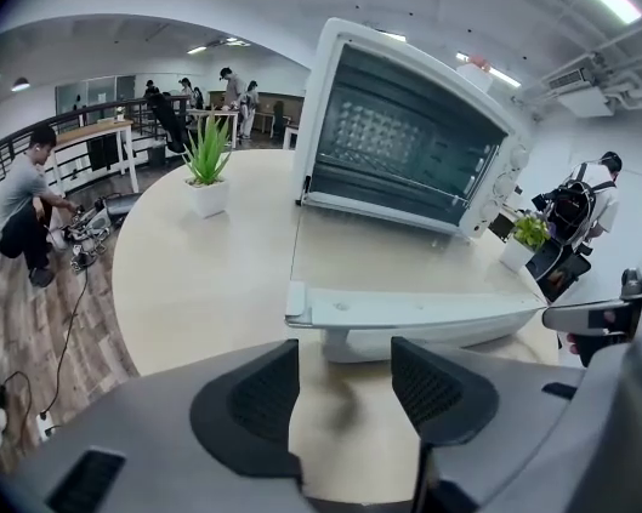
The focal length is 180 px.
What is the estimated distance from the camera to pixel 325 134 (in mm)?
231

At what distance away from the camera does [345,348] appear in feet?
0.332

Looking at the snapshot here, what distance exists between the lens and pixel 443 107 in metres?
0.208

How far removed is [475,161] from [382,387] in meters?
0.418

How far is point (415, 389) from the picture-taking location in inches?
2.58

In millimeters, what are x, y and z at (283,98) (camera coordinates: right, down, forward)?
(-1085, -4053, 3841)

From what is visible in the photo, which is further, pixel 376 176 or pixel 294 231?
pixel 376 176

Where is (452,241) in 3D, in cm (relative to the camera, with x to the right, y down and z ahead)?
(27.7, -3.0, 32.9)

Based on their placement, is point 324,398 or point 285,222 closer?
point 324,398

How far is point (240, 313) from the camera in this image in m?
0.142

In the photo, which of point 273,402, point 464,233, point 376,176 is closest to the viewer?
point 273,402

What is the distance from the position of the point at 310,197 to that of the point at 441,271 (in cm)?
22.9

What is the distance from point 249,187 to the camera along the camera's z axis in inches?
13.03

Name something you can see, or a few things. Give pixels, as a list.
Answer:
- handle (365, 345)

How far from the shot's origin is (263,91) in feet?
11.967

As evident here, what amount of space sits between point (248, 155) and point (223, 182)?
0.382m

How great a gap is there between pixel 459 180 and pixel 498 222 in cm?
244.6

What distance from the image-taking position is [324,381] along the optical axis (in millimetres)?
112
